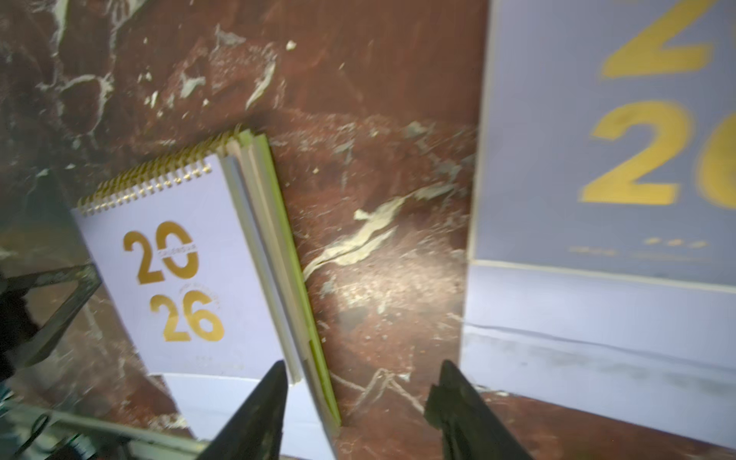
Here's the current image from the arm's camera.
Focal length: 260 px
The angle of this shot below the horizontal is 66°.
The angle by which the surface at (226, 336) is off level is 3°.
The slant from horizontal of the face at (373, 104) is 0°.
